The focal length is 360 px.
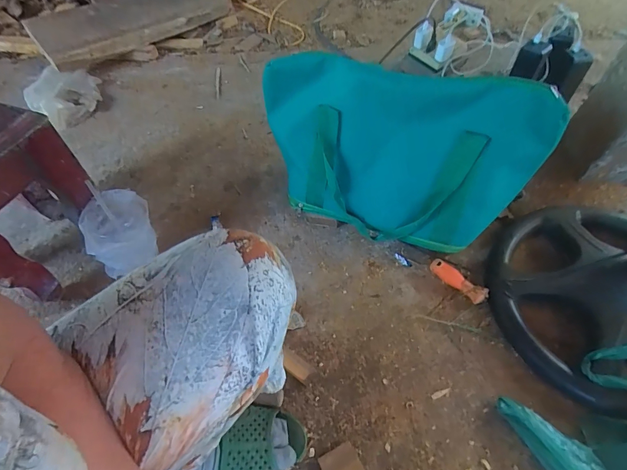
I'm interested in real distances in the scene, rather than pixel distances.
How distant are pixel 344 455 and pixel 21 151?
0.65 m

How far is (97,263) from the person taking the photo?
74.5 centimetres

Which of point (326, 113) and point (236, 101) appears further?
point (236, 101)

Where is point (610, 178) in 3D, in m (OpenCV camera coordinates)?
(0.648, -0.124, 0.779)

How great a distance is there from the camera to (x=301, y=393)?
57.9cm

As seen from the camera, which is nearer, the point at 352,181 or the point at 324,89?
the point at 324,89

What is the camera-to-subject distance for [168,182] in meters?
0.85

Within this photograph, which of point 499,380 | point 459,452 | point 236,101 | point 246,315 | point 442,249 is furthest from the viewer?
point 236,101

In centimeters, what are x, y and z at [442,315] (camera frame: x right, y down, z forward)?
(23.3, 14.7, 64.3)

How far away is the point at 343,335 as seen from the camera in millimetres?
631

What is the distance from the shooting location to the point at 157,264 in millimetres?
297

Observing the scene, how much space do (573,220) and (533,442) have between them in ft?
1.38

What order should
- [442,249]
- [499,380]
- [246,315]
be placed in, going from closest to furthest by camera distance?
[246,315]
[499,380]
[442,249]

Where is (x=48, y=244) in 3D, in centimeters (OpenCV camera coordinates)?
(-57.9, 2.0, 77.3)

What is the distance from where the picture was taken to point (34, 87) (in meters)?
1.03

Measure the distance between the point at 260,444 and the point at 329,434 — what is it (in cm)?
10.9

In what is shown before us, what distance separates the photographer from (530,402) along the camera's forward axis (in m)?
0.56

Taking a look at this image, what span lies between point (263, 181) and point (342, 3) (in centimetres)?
97.4

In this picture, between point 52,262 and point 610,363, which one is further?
point 52,262

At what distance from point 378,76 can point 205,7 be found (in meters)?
0.95

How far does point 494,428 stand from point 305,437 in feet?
0.96

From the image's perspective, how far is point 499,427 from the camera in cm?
55.0

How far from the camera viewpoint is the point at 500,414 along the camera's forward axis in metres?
0.56
